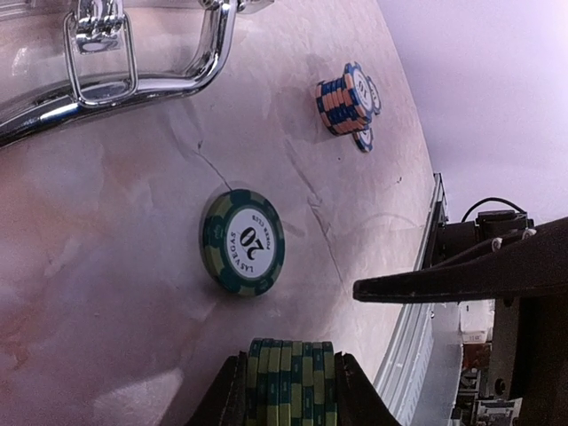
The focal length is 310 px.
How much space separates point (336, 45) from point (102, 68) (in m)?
0.209

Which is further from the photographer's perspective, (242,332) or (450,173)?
(450,173)

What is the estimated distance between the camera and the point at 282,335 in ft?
0.435

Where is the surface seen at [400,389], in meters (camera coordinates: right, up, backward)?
(0.112, -0.170, -0.257)

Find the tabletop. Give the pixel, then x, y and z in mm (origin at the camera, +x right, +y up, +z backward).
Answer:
[106,266], at (-49, -15, -76)

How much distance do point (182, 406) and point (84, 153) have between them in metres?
0.084

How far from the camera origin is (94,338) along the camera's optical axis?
69mm

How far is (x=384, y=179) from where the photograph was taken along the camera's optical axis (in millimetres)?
276

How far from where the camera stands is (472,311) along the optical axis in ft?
2.107

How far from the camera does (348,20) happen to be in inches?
10.93

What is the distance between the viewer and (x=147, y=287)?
85mm

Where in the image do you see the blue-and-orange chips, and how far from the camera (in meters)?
[349,96], 0.171 meters

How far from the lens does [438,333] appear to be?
1.363 feet

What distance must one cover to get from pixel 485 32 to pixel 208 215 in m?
0.588

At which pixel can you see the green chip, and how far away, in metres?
[243,241], 0.112 metres

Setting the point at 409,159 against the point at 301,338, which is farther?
the point at 409,159

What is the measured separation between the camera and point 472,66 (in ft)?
1.493

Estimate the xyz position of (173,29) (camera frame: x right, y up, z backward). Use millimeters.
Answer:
(-43, 71, -101)

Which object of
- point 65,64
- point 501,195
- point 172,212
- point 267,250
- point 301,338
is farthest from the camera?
point 501,195

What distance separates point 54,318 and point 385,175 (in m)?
0.273
